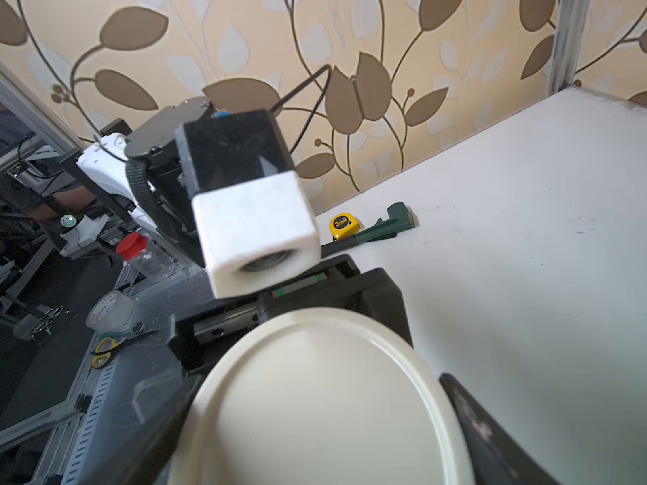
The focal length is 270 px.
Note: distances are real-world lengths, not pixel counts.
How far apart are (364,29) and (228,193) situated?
599 millimetres

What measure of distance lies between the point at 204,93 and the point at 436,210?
514mm

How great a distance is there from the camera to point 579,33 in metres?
0.583

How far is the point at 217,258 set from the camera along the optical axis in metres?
0.068

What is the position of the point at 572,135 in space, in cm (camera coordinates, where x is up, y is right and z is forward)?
(19.3, 47.8, 53.1)

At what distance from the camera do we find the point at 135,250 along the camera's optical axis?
2.267 ft

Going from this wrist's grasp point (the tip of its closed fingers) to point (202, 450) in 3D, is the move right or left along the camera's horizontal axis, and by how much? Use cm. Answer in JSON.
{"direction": "left", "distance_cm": 3.6}

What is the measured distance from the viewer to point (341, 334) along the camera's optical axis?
10.2 centimetres

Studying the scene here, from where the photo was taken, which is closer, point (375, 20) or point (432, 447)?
point (432, 447)

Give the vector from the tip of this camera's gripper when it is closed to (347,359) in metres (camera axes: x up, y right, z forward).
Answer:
(0.009, 0.010, 0.003)

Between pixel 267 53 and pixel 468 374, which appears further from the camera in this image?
pixel 267 53

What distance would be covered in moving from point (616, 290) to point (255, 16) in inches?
26.38

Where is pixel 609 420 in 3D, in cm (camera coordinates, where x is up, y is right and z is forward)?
(-16.9, 29.0, 28.7)

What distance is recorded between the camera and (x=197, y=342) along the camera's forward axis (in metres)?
0.140

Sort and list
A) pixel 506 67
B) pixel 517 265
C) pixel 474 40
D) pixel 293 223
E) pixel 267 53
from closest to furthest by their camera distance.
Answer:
pixel 293 223, pixel 517 265, pixel 267 53, pixel 474 40, pixel 506 67

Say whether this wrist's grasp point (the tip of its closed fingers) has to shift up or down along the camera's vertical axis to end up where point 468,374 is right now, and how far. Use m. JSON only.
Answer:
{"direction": "down", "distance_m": 0.108}

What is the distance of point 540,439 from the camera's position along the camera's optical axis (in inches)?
11.65

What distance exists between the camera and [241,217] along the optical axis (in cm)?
7.4

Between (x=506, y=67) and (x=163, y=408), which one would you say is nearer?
(x=163, y=408)

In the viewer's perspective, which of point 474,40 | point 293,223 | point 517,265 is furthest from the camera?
point 474,40

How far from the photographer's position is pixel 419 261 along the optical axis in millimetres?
485

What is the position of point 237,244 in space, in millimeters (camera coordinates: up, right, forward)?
(0, -23, 70)

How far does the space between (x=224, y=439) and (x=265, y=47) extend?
0.594m

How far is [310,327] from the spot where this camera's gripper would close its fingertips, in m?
0.021

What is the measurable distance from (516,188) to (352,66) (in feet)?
1.277

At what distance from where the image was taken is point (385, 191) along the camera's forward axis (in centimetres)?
63.4

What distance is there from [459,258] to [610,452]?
25.5 centimetres
